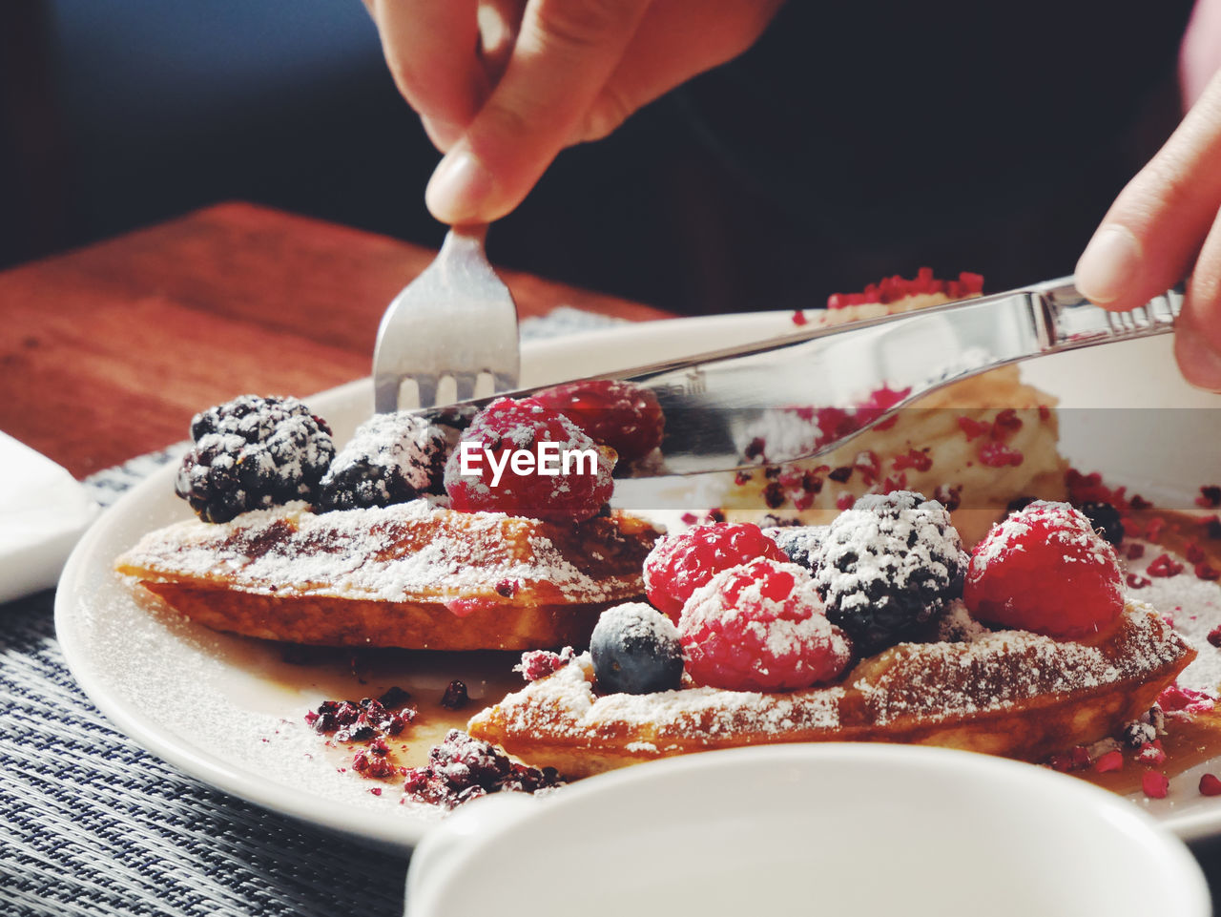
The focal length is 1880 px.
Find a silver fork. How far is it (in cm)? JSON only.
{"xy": [448, 327], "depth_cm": 37.0}
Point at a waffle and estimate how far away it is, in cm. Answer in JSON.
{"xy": [863, 706], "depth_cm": 27.7}
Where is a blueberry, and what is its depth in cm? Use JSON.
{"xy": [635, 651], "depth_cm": 28.1}
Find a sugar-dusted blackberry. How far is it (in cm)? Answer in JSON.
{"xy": [889, 567], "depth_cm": 27.8}
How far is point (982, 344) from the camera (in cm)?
31.3
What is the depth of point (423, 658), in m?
0.324
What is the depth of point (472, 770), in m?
0.275
